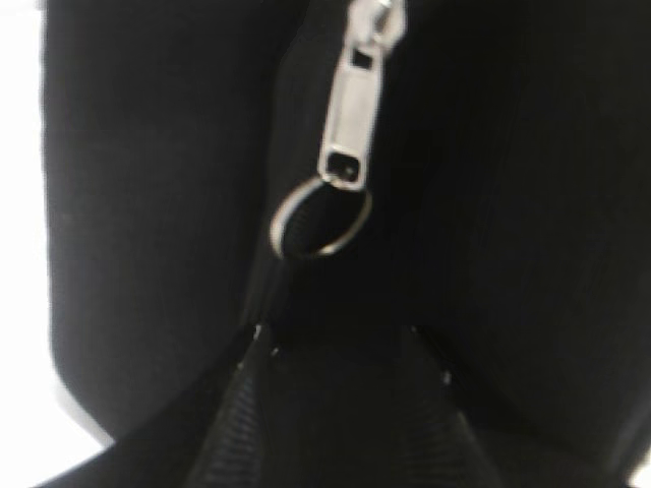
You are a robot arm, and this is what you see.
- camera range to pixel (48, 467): 14.9 centimetres.
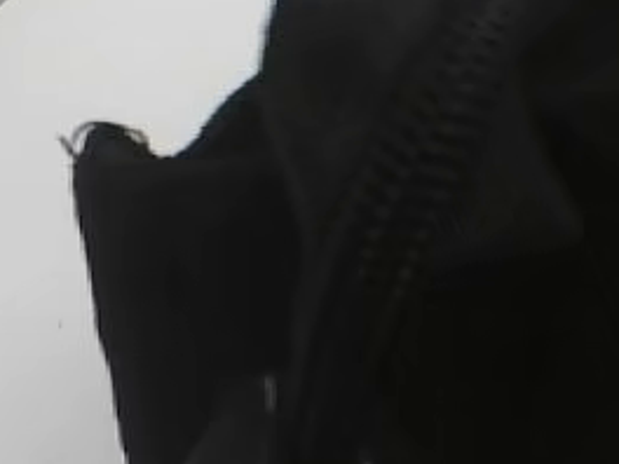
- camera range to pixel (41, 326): 36.7 centimetres.
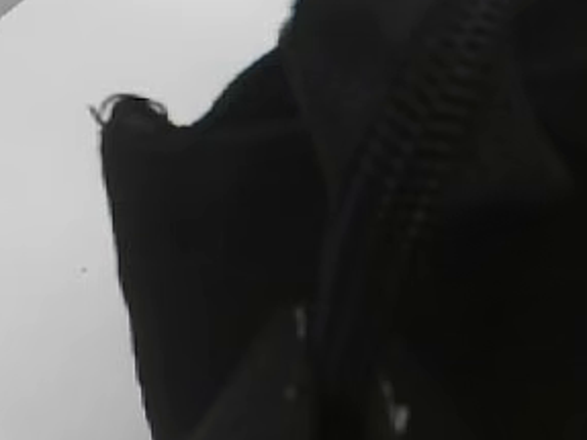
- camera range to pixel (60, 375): 34.2 centimetres.
